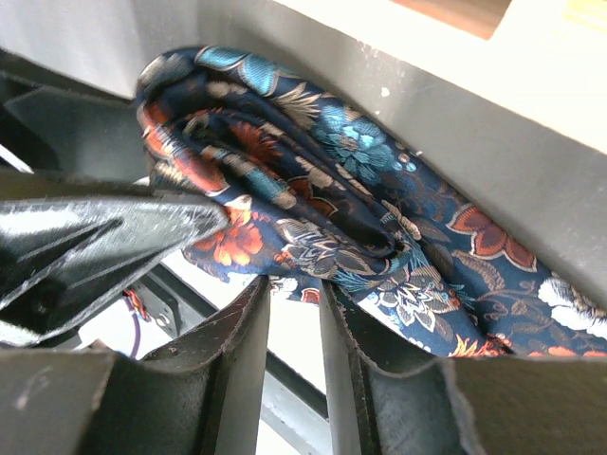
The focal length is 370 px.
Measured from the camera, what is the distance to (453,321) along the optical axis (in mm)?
127

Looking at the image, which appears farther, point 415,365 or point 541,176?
point 541,176

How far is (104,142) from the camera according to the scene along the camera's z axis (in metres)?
0.15

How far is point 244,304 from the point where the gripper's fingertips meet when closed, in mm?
44

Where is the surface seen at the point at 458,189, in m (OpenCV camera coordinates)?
(0.048, -0.013, 0.116)

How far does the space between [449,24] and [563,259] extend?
9.0 centimetres

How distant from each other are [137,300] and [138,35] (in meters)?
0.32

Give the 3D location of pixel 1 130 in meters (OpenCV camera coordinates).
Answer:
(-0.112, -0.037, 0.136)

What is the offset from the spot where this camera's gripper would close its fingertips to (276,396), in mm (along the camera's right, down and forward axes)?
(-21, 130, 186)

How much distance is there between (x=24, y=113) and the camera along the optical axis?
13.4 centimetres

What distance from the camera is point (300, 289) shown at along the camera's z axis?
5.53 inches

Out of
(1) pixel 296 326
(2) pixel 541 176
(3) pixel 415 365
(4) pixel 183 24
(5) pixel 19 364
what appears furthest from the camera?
(1) pixel 296 326

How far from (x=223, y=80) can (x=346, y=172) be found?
0.05 m

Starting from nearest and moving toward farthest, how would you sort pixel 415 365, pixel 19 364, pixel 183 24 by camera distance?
1. pixel 19 364
2. pixel 415 365
3. pixel 183 24

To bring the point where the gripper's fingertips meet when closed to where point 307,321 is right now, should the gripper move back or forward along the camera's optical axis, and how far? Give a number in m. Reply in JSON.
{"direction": "forward", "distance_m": 0.077}

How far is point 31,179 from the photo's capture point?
10.7 centimetres

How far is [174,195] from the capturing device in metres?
0.12

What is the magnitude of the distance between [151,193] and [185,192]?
1.1 cm

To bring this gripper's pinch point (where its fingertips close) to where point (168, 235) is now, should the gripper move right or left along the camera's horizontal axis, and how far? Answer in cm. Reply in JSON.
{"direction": "left", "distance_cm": 4.3}

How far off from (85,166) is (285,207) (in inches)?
3.82

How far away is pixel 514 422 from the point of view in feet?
0.10

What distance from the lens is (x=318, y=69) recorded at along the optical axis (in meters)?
0.12

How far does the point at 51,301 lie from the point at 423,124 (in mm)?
140

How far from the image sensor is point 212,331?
3.44 inches

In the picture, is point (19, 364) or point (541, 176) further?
point (541, 176)

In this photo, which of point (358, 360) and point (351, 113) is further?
point (351, 113)

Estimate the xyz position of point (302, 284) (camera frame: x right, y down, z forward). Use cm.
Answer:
(0.0, 2.0, 13.8)
